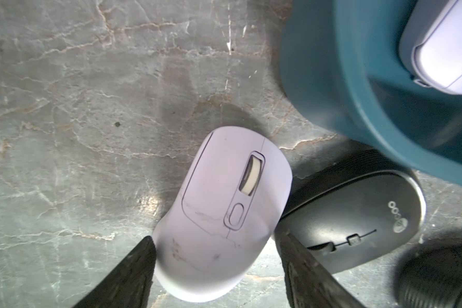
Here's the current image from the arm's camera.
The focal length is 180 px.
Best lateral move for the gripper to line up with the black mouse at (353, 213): right.
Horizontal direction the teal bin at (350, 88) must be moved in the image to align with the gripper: left.
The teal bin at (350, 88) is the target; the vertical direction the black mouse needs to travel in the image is up.
